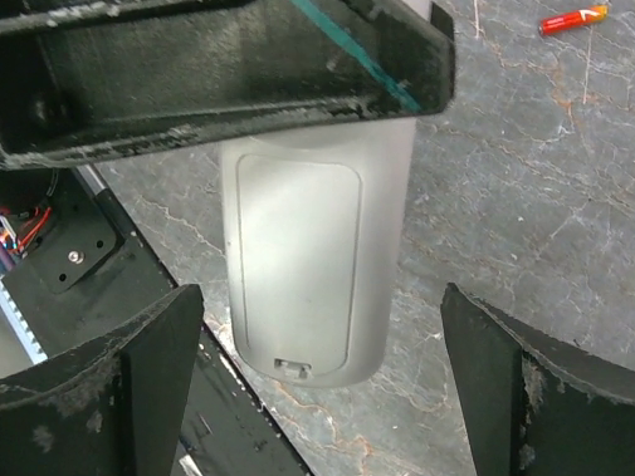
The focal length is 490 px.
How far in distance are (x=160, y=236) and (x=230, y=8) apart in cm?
32.5

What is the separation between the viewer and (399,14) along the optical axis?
0.253 feet

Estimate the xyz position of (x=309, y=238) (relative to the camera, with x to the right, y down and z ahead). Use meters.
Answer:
(-0.002, 0.000, 0.110)

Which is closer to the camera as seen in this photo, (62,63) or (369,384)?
(62,63)

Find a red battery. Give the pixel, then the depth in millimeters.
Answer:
(572, 19), 334 millimeters

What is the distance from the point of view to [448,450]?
1.031ft

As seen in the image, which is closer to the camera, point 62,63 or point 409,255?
point 62,63

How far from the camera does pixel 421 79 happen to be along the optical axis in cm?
8.1

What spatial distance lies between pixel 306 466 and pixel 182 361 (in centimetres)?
24.0

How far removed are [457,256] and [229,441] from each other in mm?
204

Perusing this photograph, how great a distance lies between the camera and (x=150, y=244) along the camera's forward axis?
1.270 ft

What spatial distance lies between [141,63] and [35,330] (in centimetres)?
37.4

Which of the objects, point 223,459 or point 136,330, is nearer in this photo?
point 136,330

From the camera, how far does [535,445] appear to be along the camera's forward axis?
8.4 centimetres

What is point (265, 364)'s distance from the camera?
13.2cm

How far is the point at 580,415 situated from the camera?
0.069m

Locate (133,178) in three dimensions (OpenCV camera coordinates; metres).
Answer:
(-0.149, -0.048, 0.400)

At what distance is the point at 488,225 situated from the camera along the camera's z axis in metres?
0.332
